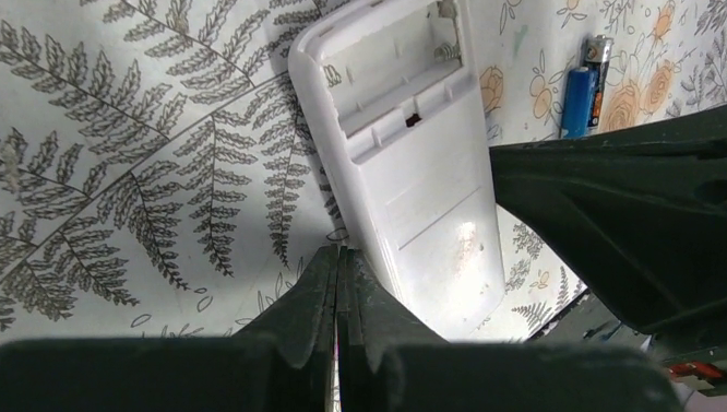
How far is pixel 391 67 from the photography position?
0.439ft

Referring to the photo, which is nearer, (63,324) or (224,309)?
(63,324)

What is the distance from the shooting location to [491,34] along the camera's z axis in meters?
0.165

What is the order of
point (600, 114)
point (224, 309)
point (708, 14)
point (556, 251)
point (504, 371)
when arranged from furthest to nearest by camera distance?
point (708, 14) > point (600, 114) > point (556, 251) > point (224, 309) > point (504, 371)

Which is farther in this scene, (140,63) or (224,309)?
(224,309)

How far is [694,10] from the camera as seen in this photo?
0.858 feet

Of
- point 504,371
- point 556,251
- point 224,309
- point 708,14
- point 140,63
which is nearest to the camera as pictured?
point 504,371

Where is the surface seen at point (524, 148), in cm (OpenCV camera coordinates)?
(5.5, -2.0, 16.1)

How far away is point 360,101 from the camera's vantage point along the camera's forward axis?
0.430 ft

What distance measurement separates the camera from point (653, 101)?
0.879 feet

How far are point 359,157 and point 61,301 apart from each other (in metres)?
0.079

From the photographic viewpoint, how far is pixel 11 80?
0.086m

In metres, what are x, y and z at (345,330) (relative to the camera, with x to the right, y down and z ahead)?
(-0.003, 0.021, 0.081)

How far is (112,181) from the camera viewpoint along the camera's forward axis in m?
0.103

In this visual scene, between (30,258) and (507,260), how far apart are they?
0.189m

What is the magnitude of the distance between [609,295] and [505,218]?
5.9cm

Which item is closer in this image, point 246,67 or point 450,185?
point 246,67

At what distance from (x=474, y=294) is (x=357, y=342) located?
0.114 m

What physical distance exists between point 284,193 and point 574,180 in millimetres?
88

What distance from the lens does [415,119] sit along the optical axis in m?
0.134

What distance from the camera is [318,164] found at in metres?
0.137

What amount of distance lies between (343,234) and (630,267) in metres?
0.094

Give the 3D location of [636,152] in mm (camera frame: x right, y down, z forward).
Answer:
(79, -15, 137)
